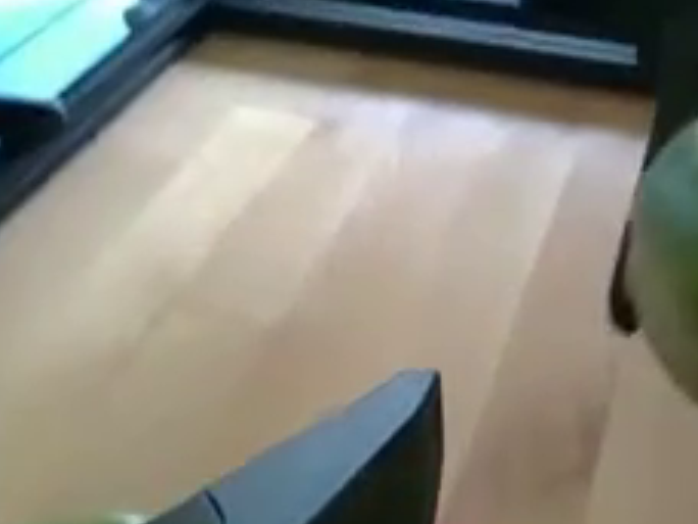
Please report the distance between the lens and the spot at pixel (387, 458).
around 8.5 cm
Between the spot at pixel (326, 237) and the spot at pixel (420, 274), what's the distance?
around 5.1 cm
From where the camera stands, is the spot at pixel (1, 402) or the spot at pixel (362, 170) closer?
the spot at pixel (1, 402)
how far is the spot at pixel (1, 402) from the spot at pixel (387, 458) in real life
around 35.0 cm
What's the distance to the spot at pixel (681, 433) from the camera position?
around 35.9 cm
